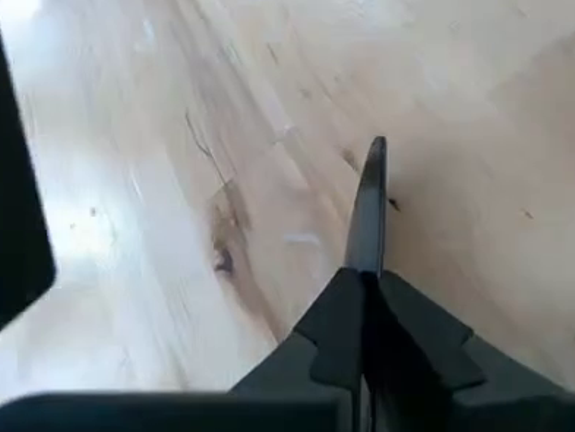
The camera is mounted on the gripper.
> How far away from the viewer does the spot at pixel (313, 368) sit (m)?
0.063m
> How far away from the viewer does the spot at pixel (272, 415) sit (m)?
0.035m
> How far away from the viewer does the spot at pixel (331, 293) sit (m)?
0.089m
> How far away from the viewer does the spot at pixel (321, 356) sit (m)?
0.066m
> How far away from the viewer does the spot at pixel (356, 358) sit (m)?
0.067m
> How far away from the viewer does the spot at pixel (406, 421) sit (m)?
0.075m
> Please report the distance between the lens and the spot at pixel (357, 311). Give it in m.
0.082m
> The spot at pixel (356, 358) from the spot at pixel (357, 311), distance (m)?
0.016m
